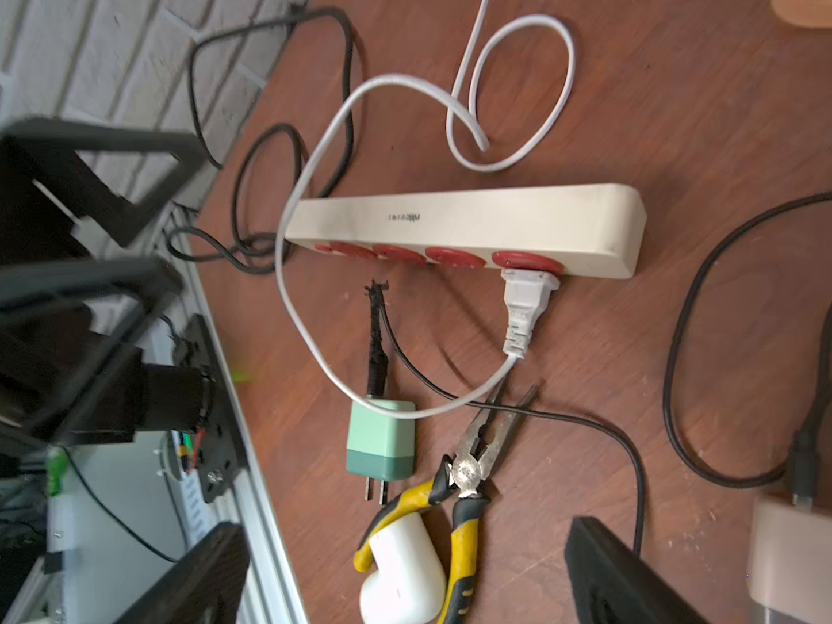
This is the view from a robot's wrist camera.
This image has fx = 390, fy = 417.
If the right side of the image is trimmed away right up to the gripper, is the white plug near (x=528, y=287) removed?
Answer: yes
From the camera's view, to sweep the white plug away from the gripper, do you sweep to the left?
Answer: no
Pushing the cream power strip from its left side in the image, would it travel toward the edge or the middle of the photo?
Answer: the edge
